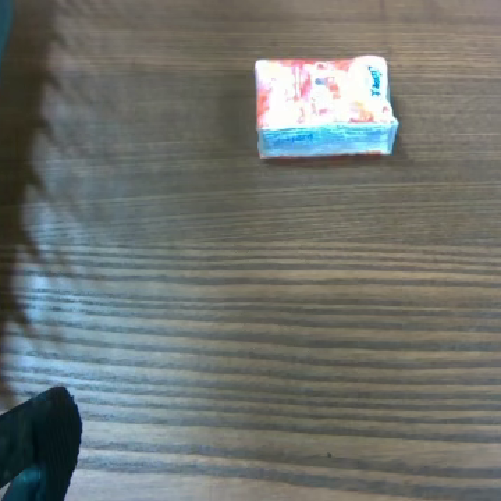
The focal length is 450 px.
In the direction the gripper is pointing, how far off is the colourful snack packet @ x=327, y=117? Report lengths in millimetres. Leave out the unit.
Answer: 171
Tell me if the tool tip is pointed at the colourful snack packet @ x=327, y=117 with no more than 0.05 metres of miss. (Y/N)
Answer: Y
